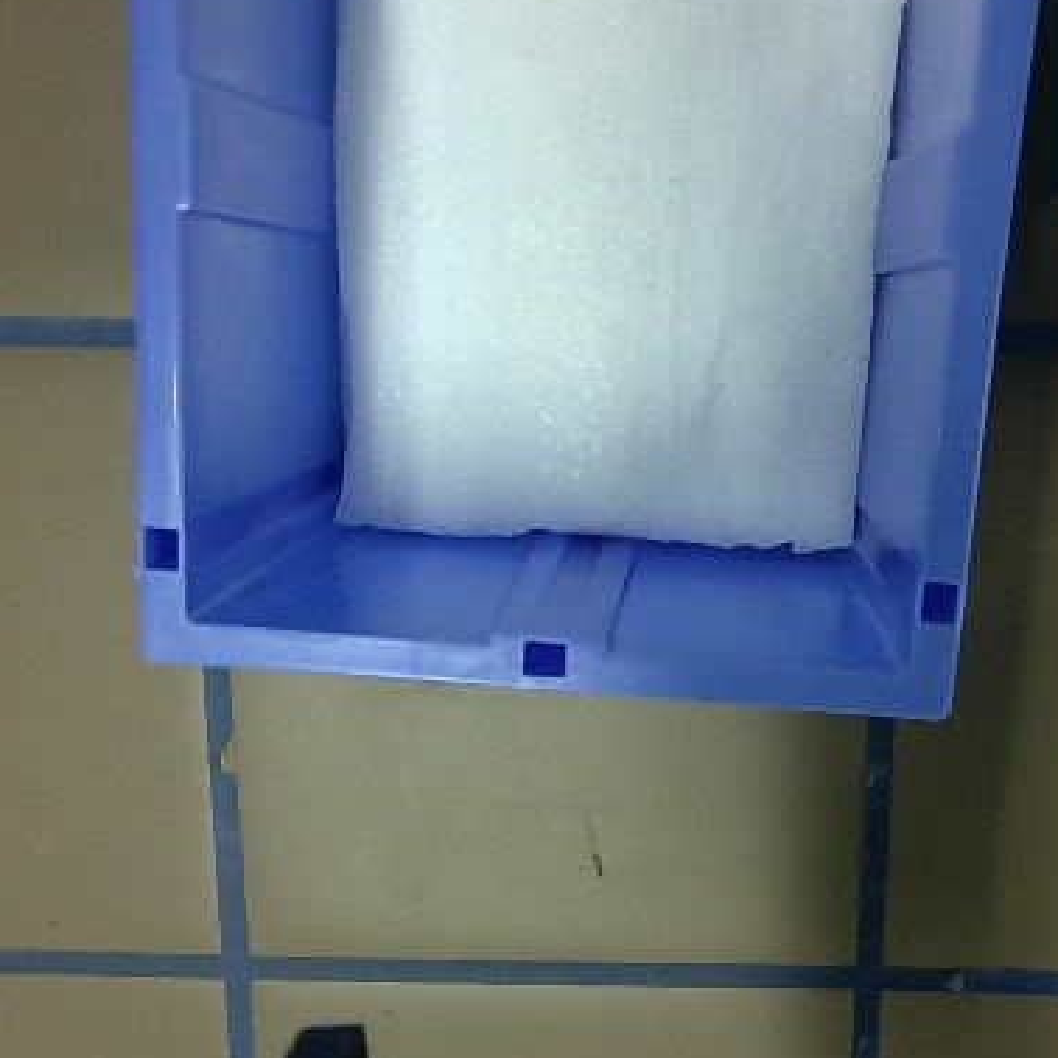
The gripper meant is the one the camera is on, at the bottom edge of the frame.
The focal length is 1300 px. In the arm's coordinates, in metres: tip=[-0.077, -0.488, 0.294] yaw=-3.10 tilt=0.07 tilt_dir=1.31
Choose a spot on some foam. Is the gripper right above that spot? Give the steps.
Foam: pixel (611, 124)
Going straight down, the gripper lands at: (722, 706)
Gap right in the image ≈ -0.028 m
Gap up in the image ≈ 0.152 m
Image right, in the arm's axes = (cos(yaw), sin(yaw)) = (cos(-3.10), sin(-3.10)) = (-0.999, -0.042)
Image up, in the arm's axes = (-sin(yaw), cos(yaw)) = (0.042, -0.999)
Move = gap right × image right + gap up × image up = -0.028 × (-0.999, -0.042) + 0.152 × (0.042, -0.999) = (0.034, -0.151) m
New position = tip + move = (-0.077, -0.488) + (0.034, -0.151) = (-0.043, -0.639) m
Length of the move = √(0.034² + (-0.151)²) = 0.155 m
Lined up (within 0.02 m)? 0.155 ≥ 0.02, so no
